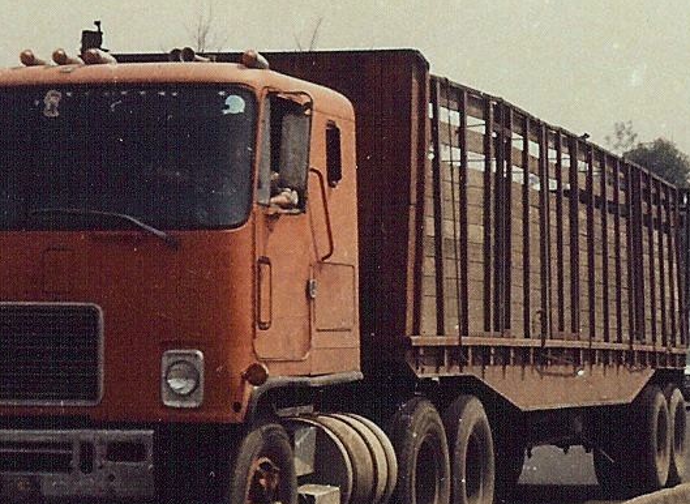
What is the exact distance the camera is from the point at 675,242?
21.3 meters

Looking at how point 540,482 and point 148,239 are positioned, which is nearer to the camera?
point 148,239

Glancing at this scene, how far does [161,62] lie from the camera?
11.2 m

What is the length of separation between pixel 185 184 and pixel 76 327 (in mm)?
931

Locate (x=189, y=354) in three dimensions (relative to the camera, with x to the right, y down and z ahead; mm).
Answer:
(-791, 522, 9604)

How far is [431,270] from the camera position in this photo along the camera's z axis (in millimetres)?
12765

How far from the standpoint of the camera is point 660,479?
18.9 m

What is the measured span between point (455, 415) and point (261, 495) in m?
3.49

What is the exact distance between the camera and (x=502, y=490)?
58.2 feet

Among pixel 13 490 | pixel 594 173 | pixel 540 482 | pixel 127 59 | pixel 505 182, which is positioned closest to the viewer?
pixel 13 490

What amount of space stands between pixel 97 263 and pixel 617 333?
30.2ft

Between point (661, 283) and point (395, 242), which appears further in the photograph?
point (661, 283)

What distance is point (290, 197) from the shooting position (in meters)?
10.2

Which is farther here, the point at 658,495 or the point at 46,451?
the point at 658,495

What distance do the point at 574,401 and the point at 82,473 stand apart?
7.54m

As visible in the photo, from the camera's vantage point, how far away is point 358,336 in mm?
11854

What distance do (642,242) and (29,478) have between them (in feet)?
35.4

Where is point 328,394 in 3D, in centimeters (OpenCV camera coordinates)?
(-11, 88, 1168)

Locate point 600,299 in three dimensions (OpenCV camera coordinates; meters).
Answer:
(2.33, 0.43, 17.31)

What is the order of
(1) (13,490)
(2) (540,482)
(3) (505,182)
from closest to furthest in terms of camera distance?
(1) (13,490)
(3) (505,182)
(2) (540,482)

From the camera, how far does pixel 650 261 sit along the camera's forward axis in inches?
774

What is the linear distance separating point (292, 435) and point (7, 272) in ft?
6.41

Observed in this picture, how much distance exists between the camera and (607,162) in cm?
1776
